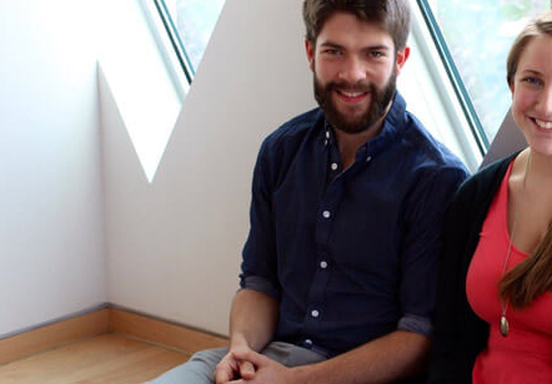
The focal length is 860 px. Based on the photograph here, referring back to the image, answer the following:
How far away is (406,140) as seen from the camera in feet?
6.76

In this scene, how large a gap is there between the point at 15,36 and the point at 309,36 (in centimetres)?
148

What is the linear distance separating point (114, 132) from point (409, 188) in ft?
5.69

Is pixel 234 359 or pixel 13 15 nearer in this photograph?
pixel 234 359

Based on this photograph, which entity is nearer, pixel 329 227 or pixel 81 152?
pixel 329 227

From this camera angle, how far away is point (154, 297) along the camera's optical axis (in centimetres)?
339

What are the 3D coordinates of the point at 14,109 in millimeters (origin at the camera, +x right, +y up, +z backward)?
(-956, 304, -3196)

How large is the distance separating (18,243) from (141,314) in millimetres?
554

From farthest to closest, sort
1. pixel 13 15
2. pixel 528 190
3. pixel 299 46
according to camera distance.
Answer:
pixel 13 15 > pixel 299 46 > pixel 528 190

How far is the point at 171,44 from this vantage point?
349 centimetres

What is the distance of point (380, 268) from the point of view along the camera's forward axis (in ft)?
6.60

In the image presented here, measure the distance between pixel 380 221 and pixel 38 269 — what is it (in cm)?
179

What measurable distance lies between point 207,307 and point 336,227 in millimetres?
1236

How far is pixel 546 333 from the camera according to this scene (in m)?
1.68

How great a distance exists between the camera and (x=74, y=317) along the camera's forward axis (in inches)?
137

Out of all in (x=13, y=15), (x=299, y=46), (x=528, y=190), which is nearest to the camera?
(x=528, y=190)

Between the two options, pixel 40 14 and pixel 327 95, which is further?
pixel 40 14

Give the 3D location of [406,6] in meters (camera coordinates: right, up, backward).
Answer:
(0.31, 0.44, -2.04)

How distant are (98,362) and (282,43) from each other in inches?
55.3

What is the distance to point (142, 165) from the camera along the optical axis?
132 inches

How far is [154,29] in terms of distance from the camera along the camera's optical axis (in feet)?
11.6

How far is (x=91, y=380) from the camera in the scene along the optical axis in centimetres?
308

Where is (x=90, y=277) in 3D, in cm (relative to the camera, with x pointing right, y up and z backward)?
(-75, -35, -353)
